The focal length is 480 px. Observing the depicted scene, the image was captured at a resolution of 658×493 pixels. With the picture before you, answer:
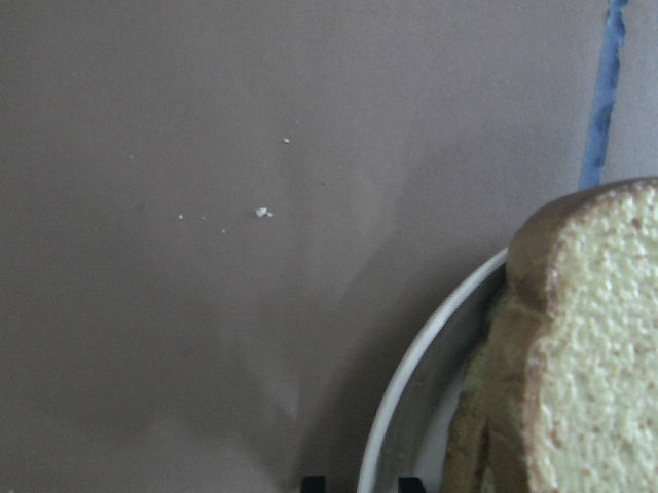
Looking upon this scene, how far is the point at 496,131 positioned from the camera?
0.173 m

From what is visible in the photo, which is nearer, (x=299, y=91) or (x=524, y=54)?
(x=299, y=91)

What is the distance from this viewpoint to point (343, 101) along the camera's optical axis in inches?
6.19

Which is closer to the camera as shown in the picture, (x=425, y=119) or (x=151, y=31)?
(x=151, y=31)

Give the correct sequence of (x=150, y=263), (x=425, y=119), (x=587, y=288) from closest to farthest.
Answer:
(x=587, y=288) → (x=150, y=263) → (x=425, y=119)

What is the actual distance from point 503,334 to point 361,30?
106 millimetres

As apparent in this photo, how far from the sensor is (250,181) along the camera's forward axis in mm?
151

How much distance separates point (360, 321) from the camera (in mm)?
163

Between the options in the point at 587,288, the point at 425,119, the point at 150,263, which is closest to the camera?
the point at 587,288

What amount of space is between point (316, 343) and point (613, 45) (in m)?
0.160

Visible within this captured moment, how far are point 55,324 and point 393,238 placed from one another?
108 millimetres

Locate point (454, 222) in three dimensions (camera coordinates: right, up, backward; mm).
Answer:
(45, 10, -171)

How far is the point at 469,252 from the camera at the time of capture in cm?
17.3

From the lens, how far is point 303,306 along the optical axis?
0.158 metres

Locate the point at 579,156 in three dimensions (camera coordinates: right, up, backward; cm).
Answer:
(9.6, 3.6, -18.3)

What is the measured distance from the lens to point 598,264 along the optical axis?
4.90 inches

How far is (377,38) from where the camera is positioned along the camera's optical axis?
0.159m

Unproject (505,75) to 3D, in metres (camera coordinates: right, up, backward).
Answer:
(0.063, 0.063, -0.172)

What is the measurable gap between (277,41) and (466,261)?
0.098m

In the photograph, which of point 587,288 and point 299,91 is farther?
point 299,91

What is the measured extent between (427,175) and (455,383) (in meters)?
0.071

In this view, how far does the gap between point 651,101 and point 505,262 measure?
4.27 inches

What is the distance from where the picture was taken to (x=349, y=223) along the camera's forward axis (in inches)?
6.31
